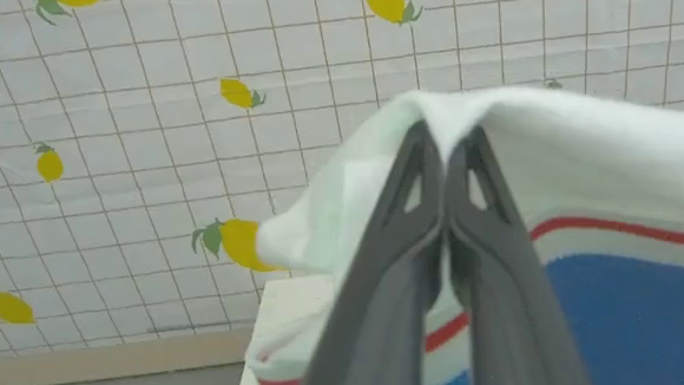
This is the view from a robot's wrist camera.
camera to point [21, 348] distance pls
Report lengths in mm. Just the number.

910

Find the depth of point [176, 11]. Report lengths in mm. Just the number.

622

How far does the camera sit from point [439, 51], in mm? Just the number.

635

